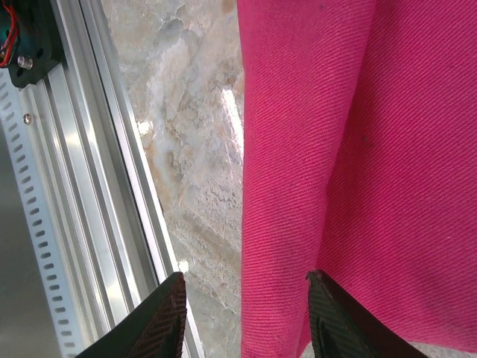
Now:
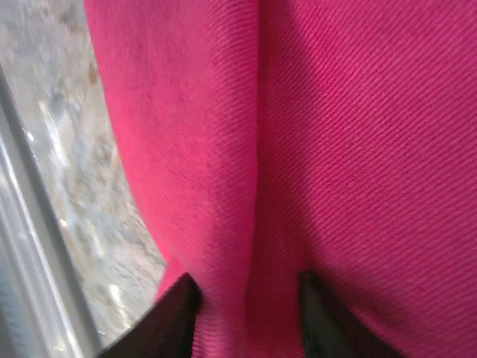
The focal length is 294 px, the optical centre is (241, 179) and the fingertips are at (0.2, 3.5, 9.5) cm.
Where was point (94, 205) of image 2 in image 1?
[199, 130]
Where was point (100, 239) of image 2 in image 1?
[200, 165]
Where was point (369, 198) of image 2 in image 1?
out of view
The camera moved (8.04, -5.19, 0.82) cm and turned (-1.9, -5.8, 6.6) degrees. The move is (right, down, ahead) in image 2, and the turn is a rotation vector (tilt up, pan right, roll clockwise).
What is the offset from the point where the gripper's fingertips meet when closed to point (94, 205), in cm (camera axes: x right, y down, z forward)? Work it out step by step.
Same point in image 1: (199, 130)
Lens distortion: small
With the camera's turn undone = (199, 130) rotated by (1.9, 5.8, -6.6) degrees = (223, 124)
Shift in x = 223 - 94 = 129 px
Pixels from centre = 223 - 241 = -18 px
Depth = (focal length × move right - pixels from centre × move ahead) / shift = (294 × 8.04 - (-18) × 0.82) / 129 = (2363.76 - (-14.76)) / 129 = 2378.52 / 129 = 18.4 cm
Right of the camera = (x - centre x) × depth / focal length = (94 - 241) × 18.4 / 294 = -9.2 cm
Down from the camera = (y - centre y) × depth / focal length = (205 - 179) × 18.4 / 294 = 1.6 cm
From the fingertips = (right, down, depth) - fingertips = (-9.2, 1.6, 18.4) - (0.2, 3.5, 9.5) = (-9.4, -1.9, 8.9) cm
Between the fingers? no
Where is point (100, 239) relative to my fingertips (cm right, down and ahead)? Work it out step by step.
Same point in image 1: (200, 165)
Lens distortion: small
With the camera's turn undone = (200, 165) rotated by (1.9, 5.8, -6.6) degrees = (228, 158)
Shift in x = 228 - 100 = 128 px
Pixels from centre = 228 - 241 = -13 px
Depth = (focal length × move right - pixels from centre × move ahead) / shift = (294 × 8.04 - (-13) × 0.82) / 128 = (2363.76 - (-10.66)) / 128 = 2374.42 / 128 = 18.6 cm
Right of the camera = (x - centre x) × depth / focal length = (100 - 241) × 18.6 / 294 = -8.9 cm
Down from the camera = (y - centre y) × depth / focal length = (239 - 179) × 18.6 / 294 = 3.8 cm
From the fingertips = (right, down, depth) - fingertips = (-8.9, 3.8, 18.6) - (0.2, 3.5, 9.5) = (-9.1, 0.3, 9.1) cm
Between the fingers? no
